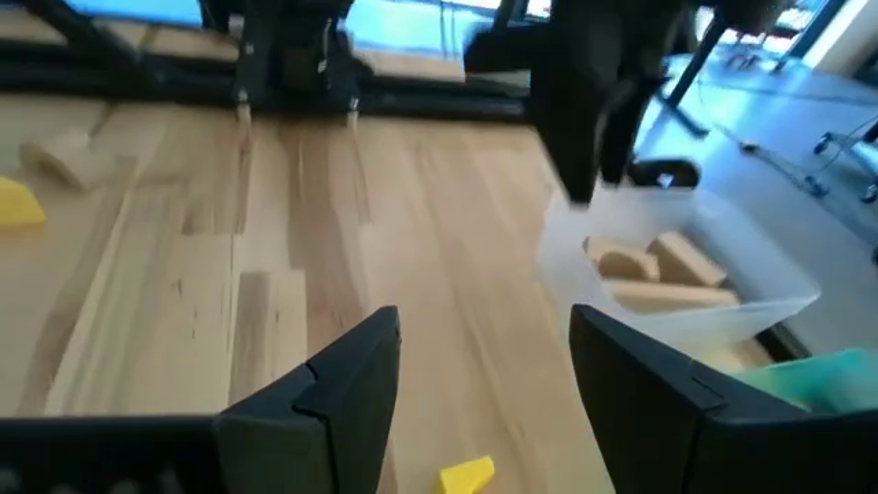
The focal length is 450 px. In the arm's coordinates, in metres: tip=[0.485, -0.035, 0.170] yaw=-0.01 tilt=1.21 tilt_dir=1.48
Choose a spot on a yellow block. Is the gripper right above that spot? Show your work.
Yellow block: at (22, 213)
Spot straight below the gripper: below the image
Gap right in the image ≈ -0.273 m
Gap up in the image ≈ 0.168 m
Image right, in the arm's axes = (cos(yaw), sin(yaw)) = (cos(-0.01), sin(-0.01)) = (1.000, -0.010)
Image up, in the arm's axes = (-sin(yaw), cos(yaw)) = (0.010, 1.000)
Move = gap right * image right + gap up * image up = -0.273 * (1.000, -0.010) + 0.168 * (0.010, 1.000) = (-0.271, 0.171) m
Goal = tip + move = (0.485, -0.035) + (-0.271, 0.171) = (0.214, 0.136) m
Distance to move = sqrt((-0.271)^2 + 0.171^2) = 0.320 m
Lined up (within 0.02 m)? 0.320 >= 0.02, so no
